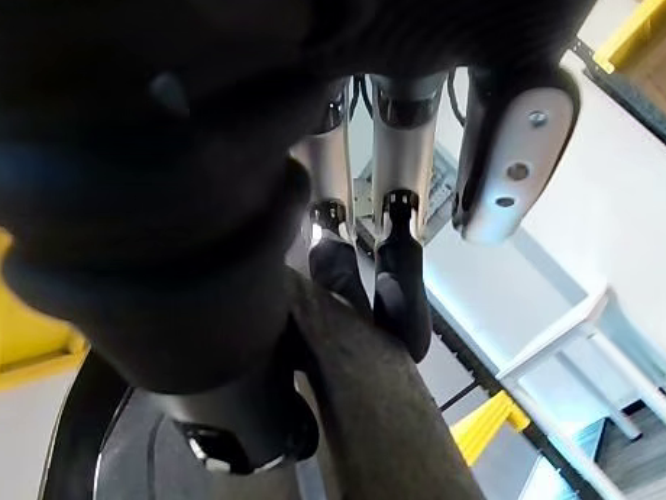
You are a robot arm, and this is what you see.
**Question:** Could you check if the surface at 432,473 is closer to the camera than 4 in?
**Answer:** Yes

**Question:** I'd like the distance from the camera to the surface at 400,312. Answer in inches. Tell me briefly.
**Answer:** Estimated at 4.2 in.

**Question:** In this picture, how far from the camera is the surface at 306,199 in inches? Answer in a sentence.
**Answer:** Its depth is about 2.8 in.

